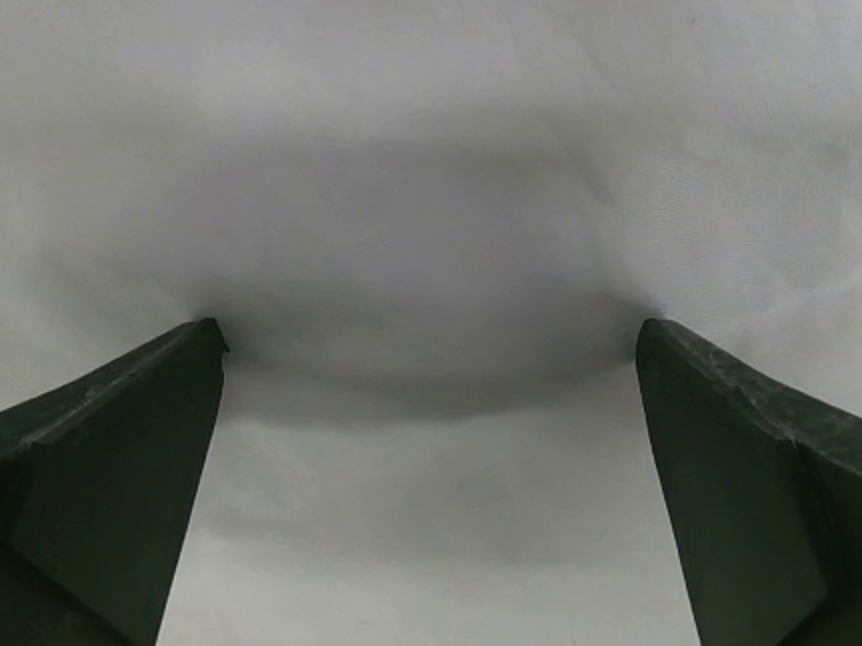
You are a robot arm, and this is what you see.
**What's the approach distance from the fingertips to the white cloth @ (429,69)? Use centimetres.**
That'd be 2.2 centimetres.

